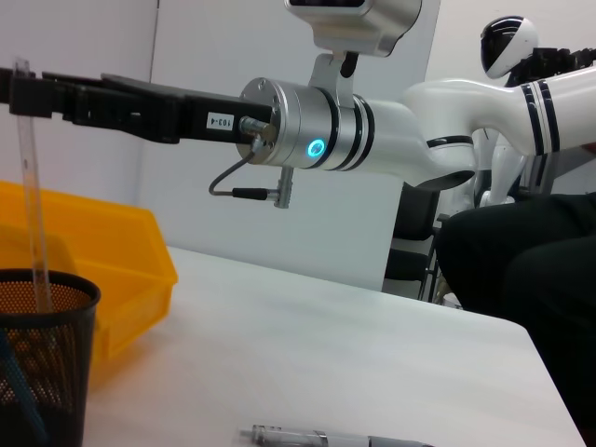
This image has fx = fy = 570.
Question: What's the distance to pixel <446, 199> from the camera position? Use m. Digits only.
Answer: 2.87

Question: How far away does pixel <301, 170> sit from the point where this was shot? Use m. Digits only.
Answer: 0.84

Question: Which object lies further away from the lens, pixel <550, 307> or pixel <563, 177>?
Answer: pixel <563, 177>

Question: How far from the camera would you say pixel <523, 49> is? Use m. Digits only.
Answer: 2.01

